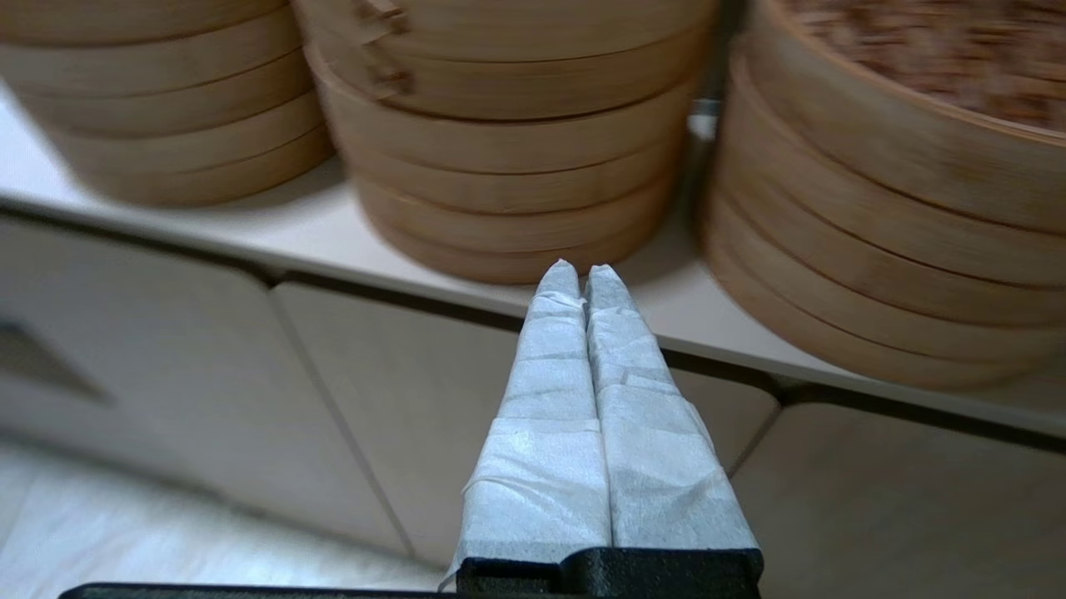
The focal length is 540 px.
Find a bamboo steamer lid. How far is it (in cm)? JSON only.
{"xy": [971, 160], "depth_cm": 23.9}
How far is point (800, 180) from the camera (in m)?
0.300
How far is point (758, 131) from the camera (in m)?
0.316
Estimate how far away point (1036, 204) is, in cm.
24.0
